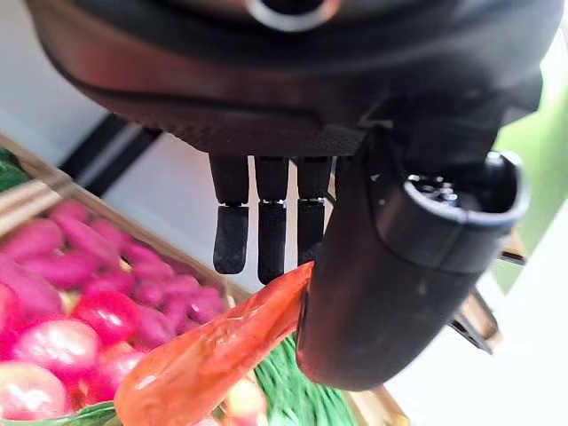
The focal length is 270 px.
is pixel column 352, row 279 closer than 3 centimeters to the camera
No
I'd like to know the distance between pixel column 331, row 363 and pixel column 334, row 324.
2.0 centimeters
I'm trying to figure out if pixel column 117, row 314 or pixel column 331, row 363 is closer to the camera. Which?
Pixel column 331, row 363
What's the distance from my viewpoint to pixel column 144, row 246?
52.7 centimeters
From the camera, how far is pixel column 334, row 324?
7.8 centimeters
